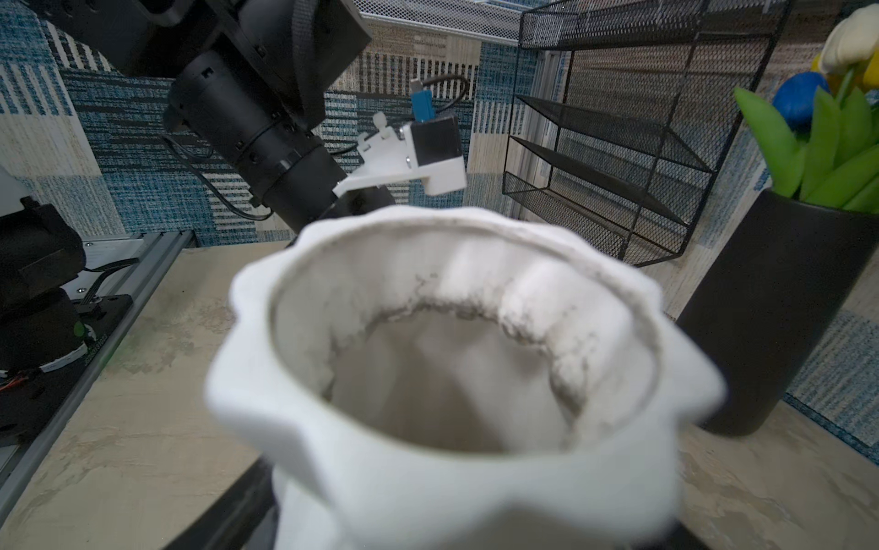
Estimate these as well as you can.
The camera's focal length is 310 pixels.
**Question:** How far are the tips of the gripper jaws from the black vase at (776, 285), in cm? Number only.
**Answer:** 32.0

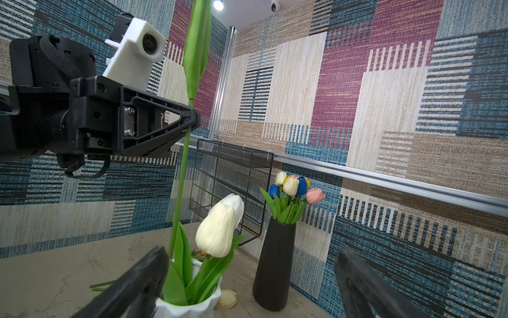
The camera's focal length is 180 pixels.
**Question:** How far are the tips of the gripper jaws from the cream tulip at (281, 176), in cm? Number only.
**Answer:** 43.5

